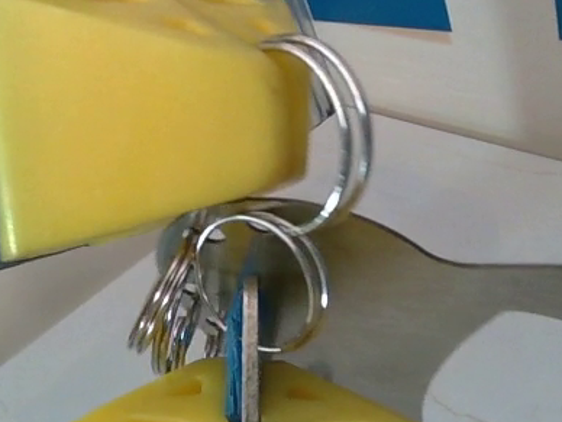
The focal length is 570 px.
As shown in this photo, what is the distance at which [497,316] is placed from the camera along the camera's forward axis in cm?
49.1

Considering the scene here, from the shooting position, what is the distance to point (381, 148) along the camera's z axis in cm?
74.3

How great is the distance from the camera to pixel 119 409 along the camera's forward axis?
7.4cm

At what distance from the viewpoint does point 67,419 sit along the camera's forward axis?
0.574m

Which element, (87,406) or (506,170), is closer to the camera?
(87,406)

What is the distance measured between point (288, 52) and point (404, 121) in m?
0.761

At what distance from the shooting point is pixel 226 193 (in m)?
0.066

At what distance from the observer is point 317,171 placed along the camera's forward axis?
2.477 feet

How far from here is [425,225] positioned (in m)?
0.604

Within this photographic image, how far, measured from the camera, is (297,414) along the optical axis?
7.5cm

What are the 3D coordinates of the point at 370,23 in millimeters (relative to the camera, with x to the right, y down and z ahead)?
(114, -240, 730)

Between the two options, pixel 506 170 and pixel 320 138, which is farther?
pixel 320 138

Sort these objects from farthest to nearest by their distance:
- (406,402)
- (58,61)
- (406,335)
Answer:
(406,335) > (406,402) > (58,61)

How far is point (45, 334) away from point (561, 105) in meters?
0.643

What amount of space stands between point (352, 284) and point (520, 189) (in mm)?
198

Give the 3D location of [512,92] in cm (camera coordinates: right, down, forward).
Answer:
(24.7, -12.8, 62.2)

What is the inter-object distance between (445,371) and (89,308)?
1.454ft

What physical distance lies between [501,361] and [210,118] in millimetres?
452

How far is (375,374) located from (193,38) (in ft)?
1.516

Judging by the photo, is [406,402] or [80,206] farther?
[406,402]

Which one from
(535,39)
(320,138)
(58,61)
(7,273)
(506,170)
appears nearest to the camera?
(58,61)

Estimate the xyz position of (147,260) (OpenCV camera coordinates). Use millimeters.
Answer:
(-177, 65, 743)

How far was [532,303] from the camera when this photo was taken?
489mm
